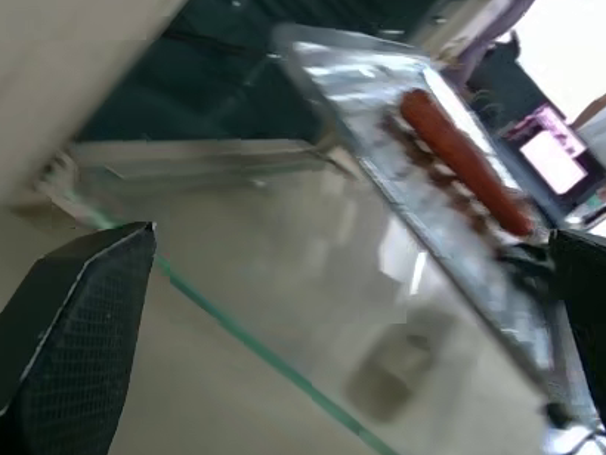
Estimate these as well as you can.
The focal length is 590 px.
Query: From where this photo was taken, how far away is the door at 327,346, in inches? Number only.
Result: 11.6
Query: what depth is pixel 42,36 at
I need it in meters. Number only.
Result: 0.154
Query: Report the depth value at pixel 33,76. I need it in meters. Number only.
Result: 0.159
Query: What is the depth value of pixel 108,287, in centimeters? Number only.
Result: 8.0
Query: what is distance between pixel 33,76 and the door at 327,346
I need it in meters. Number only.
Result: 0.190
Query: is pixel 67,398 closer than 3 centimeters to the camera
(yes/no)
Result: No.
